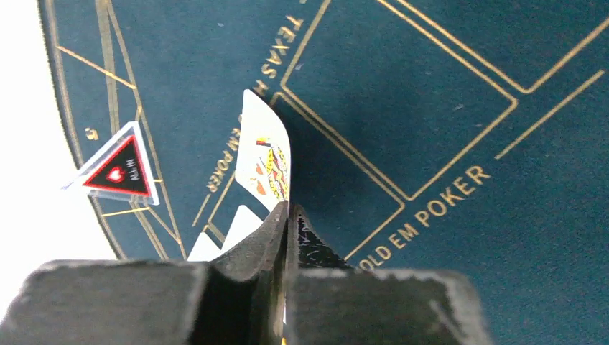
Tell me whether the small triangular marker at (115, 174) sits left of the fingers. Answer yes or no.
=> yes
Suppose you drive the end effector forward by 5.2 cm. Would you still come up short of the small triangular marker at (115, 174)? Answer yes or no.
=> yes
